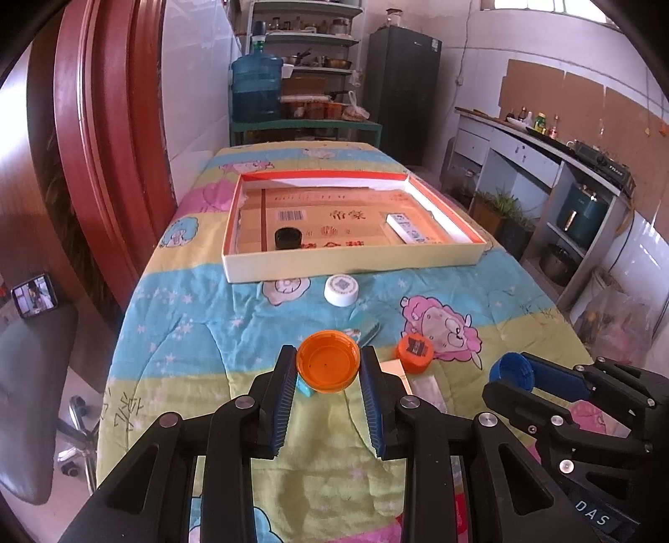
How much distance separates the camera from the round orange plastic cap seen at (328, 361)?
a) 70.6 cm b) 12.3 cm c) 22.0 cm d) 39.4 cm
b

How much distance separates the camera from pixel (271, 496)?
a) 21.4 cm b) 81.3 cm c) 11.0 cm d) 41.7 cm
c

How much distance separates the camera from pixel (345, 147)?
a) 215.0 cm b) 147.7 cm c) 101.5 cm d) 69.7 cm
d

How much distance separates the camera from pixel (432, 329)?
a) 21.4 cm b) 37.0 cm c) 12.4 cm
a

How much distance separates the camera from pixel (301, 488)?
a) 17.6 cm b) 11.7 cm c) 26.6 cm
b

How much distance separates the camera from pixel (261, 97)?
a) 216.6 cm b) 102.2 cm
b

